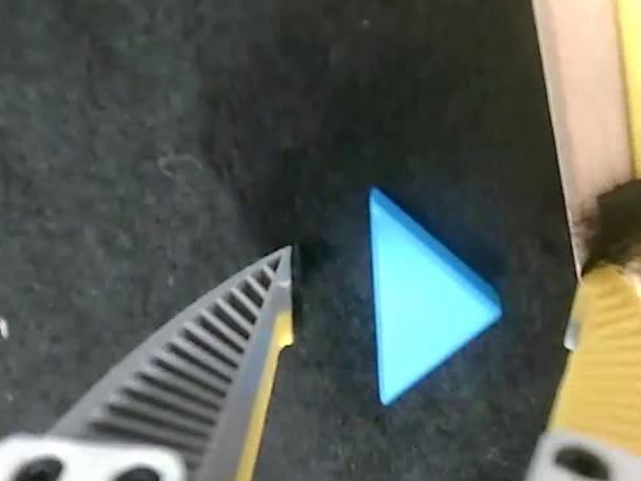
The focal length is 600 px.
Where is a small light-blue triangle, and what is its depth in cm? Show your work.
Position in the image: (424, 296)
Edges: (373, 296), (495, 289)
Apparent size = √((495 − 373)² + (296 − 289)²) = 122 px
Physical size ≈ 2.5 cm
Depth = focal length × physical size / apparent size = 600 × 2.5 / 122 = 12.3 cm
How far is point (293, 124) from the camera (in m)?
0.109
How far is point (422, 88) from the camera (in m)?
0.106
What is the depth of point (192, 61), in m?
0.103
